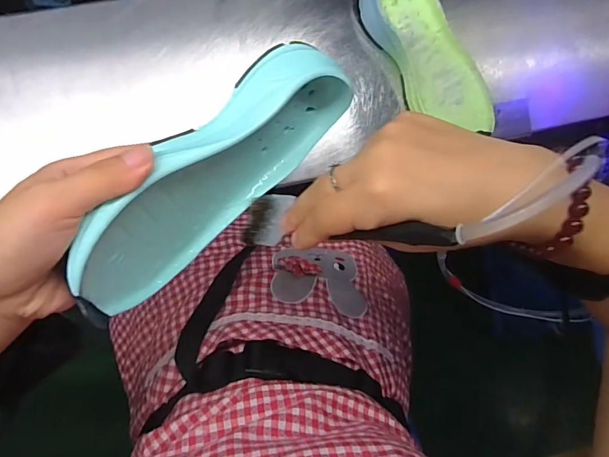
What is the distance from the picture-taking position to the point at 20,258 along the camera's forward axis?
0.19 m

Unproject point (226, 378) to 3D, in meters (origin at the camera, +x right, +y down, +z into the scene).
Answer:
(-0.066, 0.127, 0.360)

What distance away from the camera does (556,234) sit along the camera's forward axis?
7.95 inches

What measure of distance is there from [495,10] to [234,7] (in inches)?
12.74

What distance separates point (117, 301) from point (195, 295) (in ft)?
0.66

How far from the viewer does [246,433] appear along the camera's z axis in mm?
283

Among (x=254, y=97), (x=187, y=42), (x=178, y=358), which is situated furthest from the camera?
(x=187, y=42)

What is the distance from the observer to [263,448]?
26.4 centimetres

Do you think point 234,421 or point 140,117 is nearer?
point 234,421

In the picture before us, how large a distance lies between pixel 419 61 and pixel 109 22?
352mm

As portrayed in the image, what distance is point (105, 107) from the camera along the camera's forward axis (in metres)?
0.48

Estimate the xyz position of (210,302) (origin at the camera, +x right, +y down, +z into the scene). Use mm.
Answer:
(-92, 72, 418)

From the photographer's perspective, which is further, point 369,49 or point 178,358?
point 369,49

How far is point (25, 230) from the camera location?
0.19 meters

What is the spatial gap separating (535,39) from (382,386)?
48.5cm

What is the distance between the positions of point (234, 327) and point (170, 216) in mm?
147

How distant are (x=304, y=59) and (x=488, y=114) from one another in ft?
1.08

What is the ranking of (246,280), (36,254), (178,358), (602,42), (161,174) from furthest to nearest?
(602,42) → (246,280) → (178,358) → (161,174) → (36,254)

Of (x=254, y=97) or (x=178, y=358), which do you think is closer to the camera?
(x=254, y=97)

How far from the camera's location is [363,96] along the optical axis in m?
0.53

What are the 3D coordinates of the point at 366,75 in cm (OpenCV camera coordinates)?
(7.6, -18.7, 52.1)

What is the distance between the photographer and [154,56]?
18.83 inches

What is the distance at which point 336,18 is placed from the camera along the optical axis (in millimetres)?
513
